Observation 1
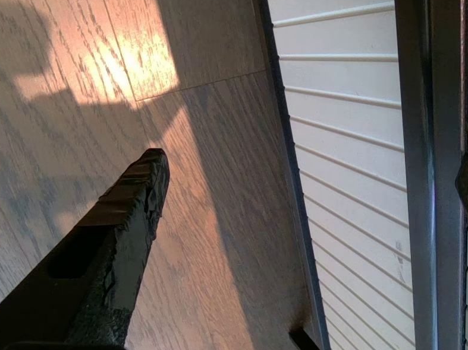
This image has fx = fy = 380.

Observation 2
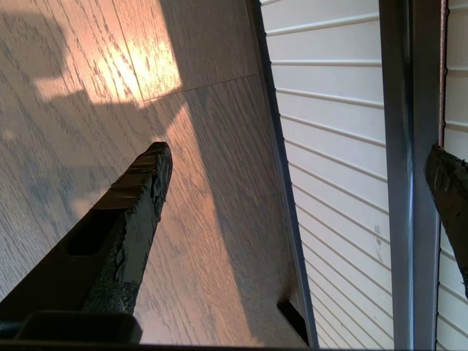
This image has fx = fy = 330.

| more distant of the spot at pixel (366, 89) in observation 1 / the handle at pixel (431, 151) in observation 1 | The spot at pixel (366, 89) in observation 1. |
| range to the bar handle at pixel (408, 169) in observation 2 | 13 cm. |
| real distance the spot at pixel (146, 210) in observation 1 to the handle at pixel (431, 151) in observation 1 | 10 cm. |
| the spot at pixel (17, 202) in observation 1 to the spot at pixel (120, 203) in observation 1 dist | 29 cm. |
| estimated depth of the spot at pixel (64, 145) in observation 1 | 34 cm. |
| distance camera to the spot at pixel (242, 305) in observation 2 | 47 cm. |
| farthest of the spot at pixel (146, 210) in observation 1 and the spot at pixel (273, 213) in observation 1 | The spot at pixel (273, 213) in observation 1. |
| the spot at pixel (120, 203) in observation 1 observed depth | 10 cm. |
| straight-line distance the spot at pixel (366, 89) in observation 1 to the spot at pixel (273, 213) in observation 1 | 27 cm. |
